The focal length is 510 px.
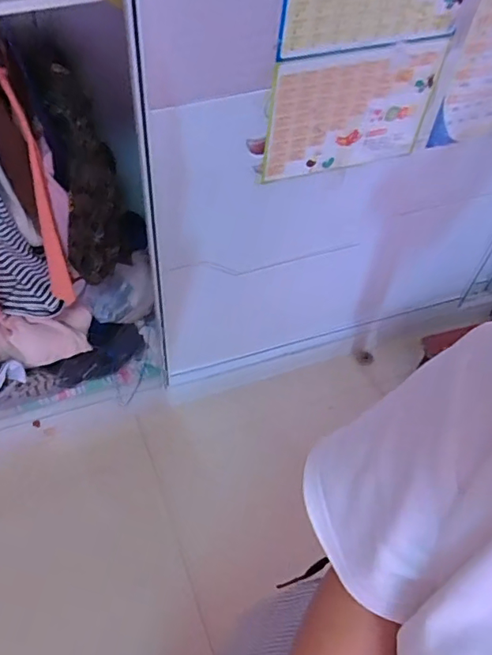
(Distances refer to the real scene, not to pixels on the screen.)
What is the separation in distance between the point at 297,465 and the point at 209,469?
1.041ft

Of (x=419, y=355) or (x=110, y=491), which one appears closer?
(x=110, y=491)

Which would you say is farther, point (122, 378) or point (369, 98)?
point (122, 378)

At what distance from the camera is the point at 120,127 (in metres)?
1.378

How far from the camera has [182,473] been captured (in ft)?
5.765

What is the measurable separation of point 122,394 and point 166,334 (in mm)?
285

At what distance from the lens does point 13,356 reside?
1468mm

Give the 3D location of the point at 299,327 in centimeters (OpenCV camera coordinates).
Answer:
(16.3, 0.8, 167.5)

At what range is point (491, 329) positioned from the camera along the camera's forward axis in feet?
0.880

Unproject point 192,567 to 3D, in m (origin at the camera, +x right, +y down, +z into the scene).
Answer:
(-0.189, 0.832, 1.710)

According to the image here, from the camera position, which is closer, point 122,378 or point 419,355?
point 122,378

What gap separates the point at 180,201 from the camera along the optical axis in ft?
3.836

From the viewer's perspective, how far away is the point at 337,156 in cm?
121.4

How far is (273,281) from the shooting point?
1.462 metres

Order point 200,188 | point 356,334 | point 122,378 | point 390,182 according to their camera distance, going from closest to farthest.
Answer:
point 200,188
point 390,182
point 122,378
point 356,334

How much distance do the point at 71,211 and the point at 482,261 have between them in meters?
1.280

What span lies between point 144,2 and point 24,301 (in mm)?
770

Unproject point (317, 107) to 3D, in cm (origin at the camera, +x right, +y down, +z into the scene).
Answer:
(14.1, -44.9, 110.8)

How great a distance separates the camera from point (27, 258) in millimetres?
1256

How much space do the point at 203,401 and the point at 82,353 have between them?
1.482 feet

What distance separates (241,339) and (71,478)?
28.57 inches

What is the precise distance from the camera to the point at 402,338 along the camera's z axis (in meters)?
1.869

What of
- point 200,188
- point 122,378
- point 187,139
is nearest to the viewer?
point 187,139
